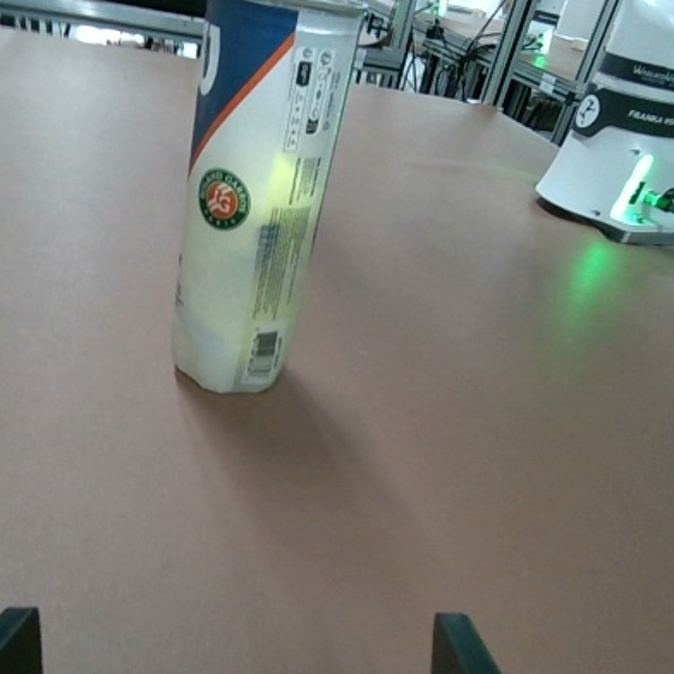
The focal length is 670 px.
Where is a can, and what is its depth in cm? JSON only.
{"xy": [281, 42], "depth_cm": 28.6}
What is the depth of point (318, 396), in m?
0.415
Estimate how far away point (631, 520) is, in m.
0.370
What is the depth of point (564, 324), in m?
0.570
